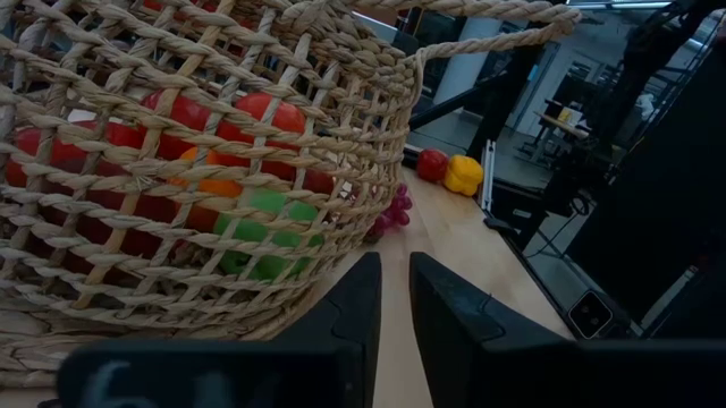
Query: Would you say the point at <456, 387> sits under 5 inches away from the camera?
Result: Yes.
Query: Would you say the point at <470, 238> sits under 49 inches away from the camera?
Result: Yes.
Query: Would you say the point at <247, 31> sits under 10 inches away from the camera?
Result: Yes.
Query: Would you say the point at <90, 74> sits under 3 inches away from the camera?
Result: No.
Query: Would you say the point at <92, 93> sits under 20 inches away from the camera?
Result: Yes.
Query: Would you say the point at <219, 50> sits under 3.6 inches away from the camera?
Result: No.
